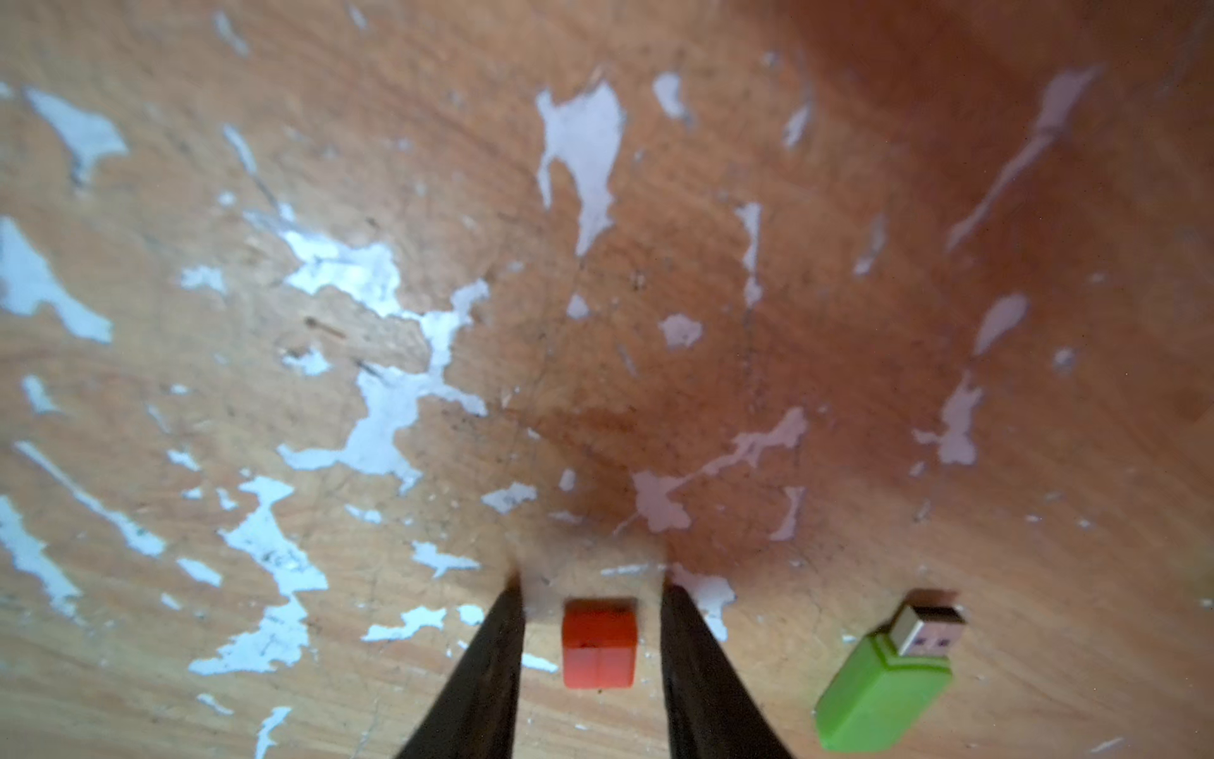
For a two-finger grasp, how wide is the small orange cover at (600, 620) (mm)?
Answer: 17
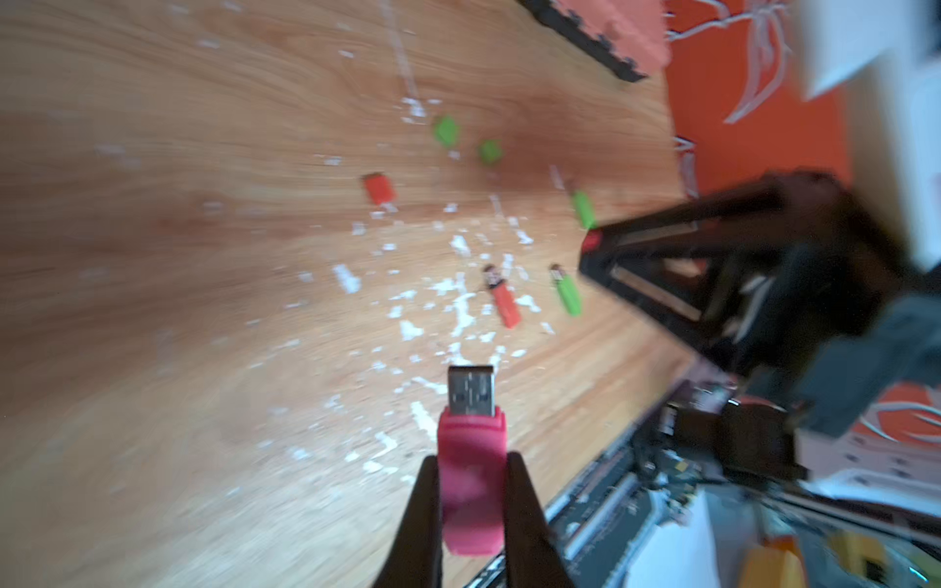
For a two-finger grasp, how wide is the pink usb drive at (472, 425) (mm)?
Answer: 17
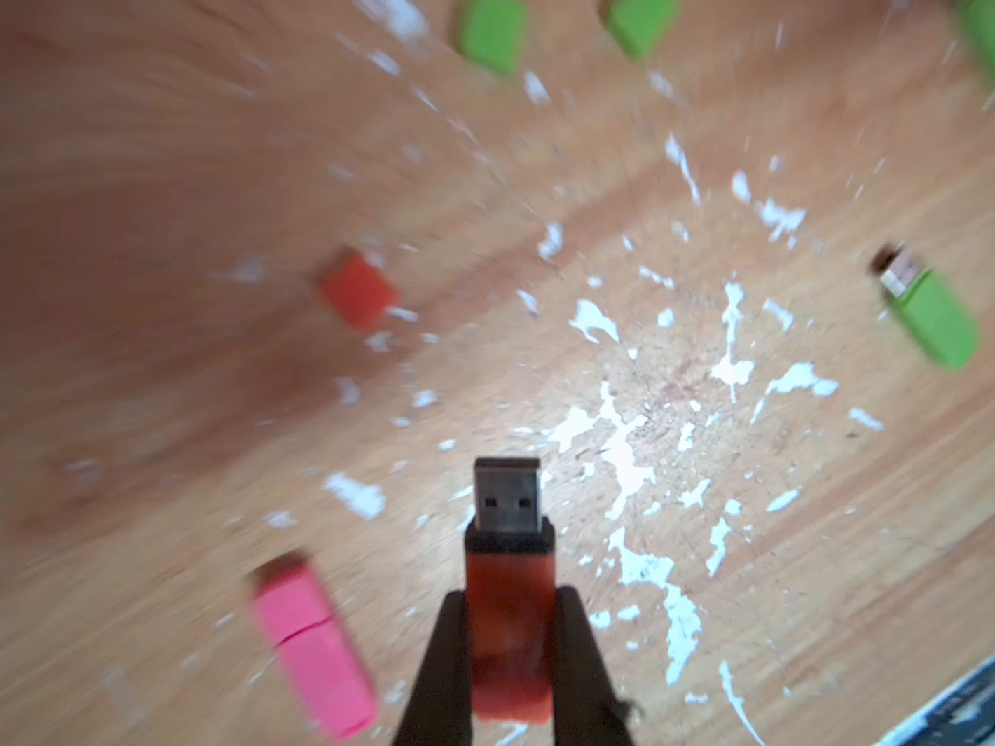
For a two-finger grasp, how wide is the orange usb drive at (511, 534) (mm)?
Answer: 15
